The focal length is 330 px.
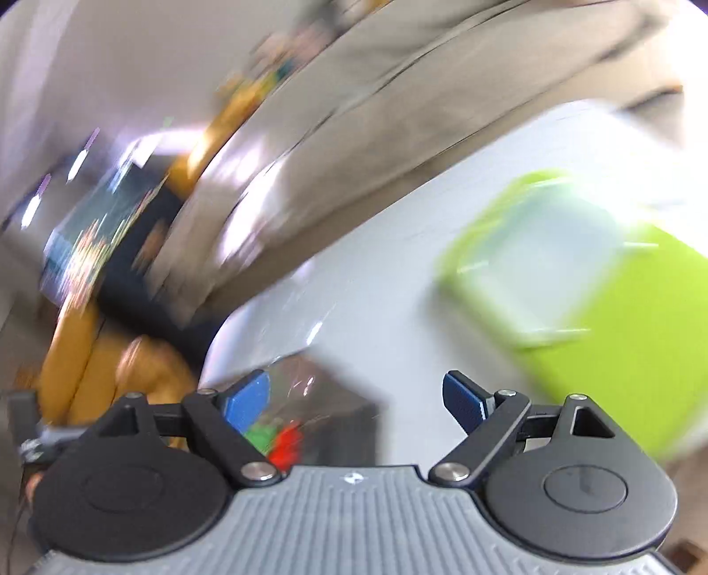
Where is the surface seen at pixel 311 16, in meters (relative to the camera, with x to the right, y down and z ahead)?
(-0.201, -1.341, 1.127)

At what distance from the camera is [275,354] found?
65.9 centimetres

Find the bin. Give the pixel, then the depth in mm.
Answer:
(328, 398), 483 mm

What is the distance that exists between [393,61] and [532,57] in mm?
711

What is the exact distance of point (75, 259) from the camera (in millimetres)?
1201

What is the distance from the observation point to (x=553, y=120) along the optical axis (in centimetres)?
44.7

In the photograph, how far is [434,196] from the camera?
0.570 metres

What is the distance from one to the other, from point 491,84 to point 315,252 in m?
0.849

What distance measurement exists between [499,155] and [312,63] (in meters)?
1.172

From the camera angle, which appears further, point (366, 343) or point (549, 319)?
point (366, 343)

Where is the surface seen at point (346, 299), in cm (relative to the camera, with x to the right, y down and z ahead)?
(-1.3, 0.1, 59.1)

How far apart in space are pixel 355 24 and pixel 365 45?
0.143 metres

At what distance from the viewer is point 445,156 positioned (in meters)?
0.925

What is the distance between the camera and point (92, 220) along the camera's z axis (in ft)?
4.477

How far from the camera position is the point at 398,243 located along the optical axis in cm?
57.3

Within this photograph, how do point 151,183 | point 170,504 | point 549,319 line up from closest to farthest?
point 170,504
point 549,319
point 151,183

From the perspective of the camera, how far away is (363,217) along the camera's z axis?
1.116 meters

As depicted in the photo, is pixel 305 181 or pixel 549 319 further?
pixel 305 181
